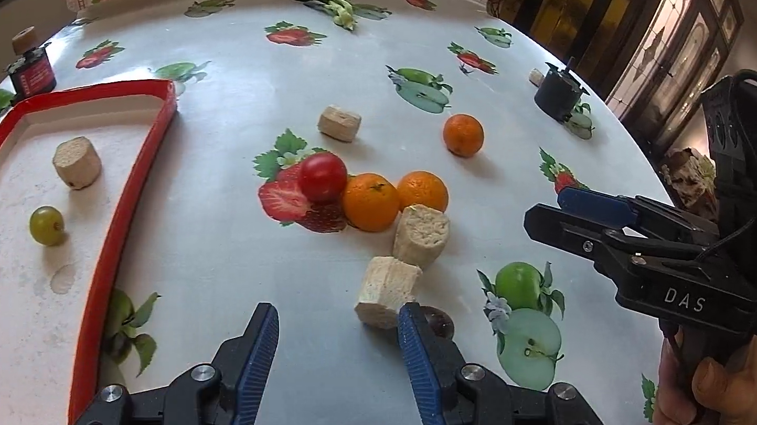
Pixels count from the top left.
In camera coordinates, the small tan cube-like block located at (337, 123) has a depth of 0.227 m.
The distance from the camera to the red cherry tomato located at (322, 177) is 0.190 m.
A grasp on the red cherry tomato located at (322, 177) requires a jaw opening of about 0.030 m.
